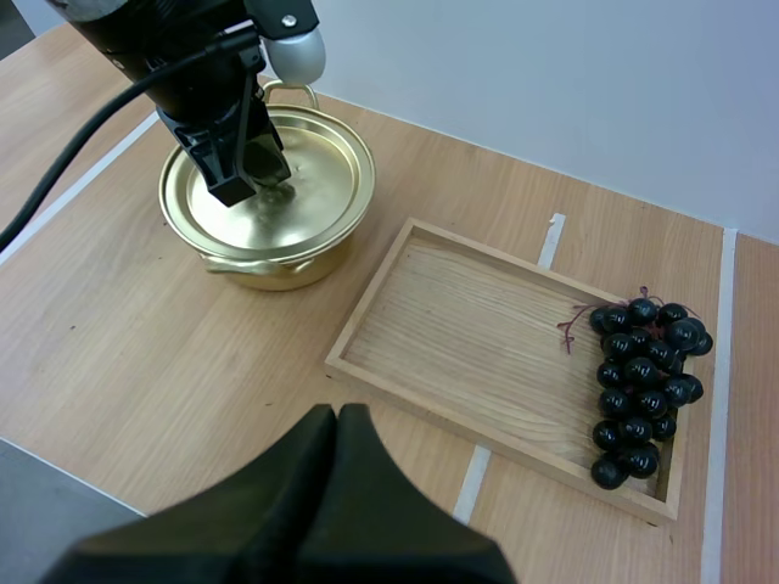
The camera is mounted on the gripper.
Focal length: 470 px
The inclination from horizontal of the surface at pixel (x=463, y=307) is 1°.
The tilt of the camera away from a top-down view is 32°.
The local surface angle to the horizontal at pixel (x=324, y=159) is 7°.
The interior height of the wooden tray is 0.6 inches.
